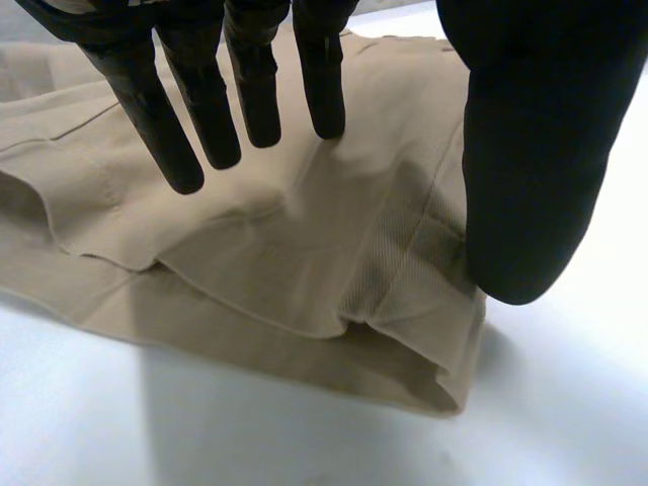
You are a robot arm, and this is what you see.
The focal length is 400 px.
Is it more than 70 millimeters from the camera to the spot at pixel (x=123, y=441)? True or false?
true
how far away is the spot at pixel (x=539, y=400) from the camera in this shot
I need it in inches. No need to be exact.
I'd estimate 6 inches.
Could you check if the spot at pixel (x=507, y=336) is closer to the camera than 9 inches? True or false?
true
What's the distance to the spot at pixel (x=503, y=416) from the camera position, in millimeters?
Estimated at 157 millimeters.
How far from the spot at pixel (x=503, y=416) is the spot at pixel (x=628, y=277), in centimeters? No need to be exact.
10 centimeters
